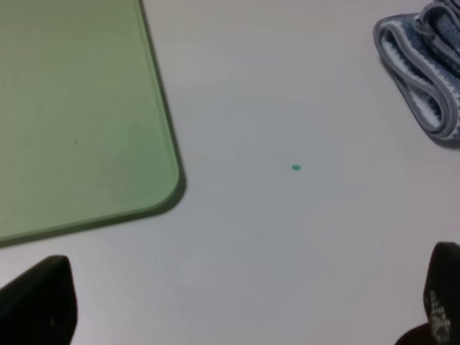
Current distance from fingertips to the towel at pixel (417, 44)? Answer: approximately 0.393 m
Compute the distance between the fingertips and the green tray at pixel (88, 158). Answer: approximately 0.301 m
